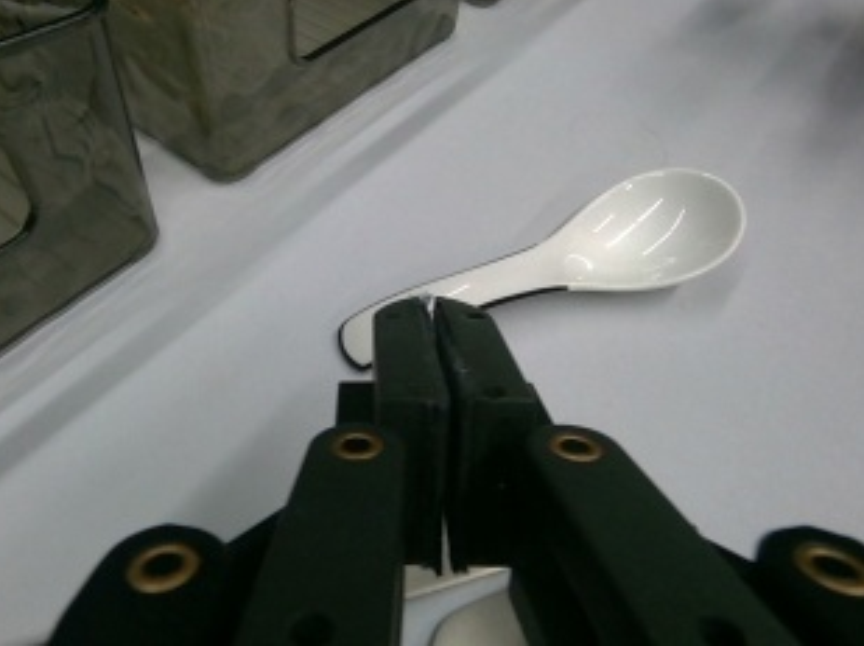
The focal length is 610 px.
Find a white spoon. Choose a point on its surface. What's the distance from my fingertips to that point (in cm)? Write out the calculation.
Where the fingertips would meet: pixel (426, 350), depth ~ 11.4 cm
White spoon: pixel (608, 250), depth ~ 19.7 cm
Ahead = object depth - fingertip depth = 19.7 - 11.4 = 8.3 cm
Right of the fingertips ~ 6.6 cm
Down from the fingertips ~ -2.7 cm
Straight-line distance = sqrt(ahead**2 + right**2 + down**2) = sqrt(8.3**2 + 6.6**2 + (-2.7)**2) = 10.9 cm
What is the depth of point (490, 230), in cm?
21.1
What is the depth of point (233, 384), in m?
0.169
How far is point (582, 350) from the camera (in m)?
0.184
